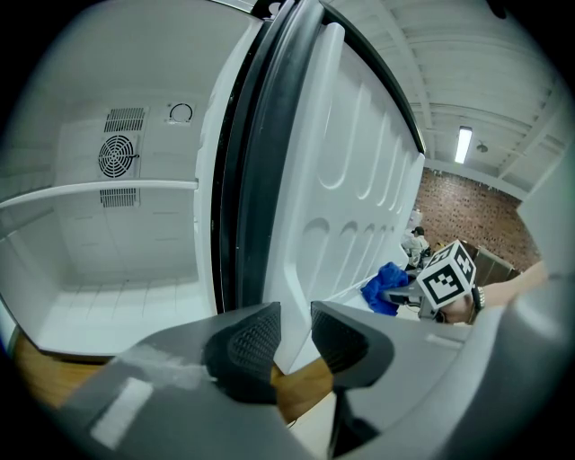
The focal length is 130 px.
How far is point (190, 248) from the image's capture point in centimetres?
28.3

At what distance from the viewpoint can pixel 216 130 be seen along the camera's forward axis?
0.290ft

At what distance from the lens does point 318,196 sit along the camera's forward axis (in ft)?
0.379

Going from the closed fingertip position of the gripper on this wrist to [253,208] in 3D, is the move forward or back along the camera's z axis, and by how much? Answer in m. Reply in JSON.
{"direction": "back", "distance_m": 0.024}

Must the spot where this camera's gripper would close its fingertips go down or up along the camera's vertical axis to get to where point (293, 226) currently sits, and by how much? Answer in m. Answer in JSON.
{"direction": "up", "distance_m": 0.059}

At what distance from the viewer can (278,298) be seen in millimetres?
117

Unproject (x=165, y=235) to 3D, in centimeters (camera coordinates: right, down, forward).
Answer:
(-28.7, 0.3, 24.2)

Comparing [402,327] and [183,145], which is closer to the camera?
[402,327]

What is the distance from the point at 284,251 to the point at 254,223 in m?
0.029

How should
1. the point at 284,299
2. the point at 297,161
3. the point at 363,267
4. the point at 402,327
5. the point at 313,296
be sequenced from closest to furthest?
the point at 402,327, the point at 297,161, the point at 284,299, the point at 313,296, the point at 363,267

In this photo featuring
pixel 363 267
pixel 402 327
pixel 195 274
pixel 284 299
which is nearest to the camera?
pixel 402 327

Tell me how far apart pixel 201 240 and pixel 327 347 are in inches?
5.63

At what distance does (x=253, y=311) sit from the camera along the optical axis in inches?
3.44

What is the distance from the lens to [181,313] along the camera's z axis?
181 millimetres

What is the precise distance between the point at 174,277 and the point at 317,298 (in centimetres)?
30.8

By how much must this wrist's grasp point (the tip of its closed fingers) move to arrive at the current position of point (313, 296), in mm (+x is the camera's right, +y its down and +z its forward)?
(20, 33, 66)

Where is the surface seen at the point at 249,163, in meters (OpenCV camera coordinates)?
(-0.025, -0.042, 0.073)

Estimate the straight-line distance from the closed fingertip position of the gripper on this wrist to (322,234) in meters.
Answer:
0.065

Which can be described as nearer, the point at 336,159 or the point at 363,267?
the point at 336,159

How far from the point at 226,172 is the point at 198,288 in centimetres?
27.2

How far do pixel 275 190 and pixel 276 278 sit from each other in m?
0.067

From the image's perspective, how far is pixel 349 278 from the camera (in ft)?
0.699

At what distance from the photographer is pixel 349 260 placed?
0.189 m

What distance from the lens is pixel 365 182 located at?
0.486 ft

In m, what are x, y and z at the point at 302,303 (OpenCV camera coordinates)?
(0.008, 0.055, 0.101)

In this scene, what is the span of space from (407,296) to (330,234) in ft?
0.683

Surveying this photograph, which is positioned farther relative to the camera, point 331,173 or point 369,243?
point 369,243
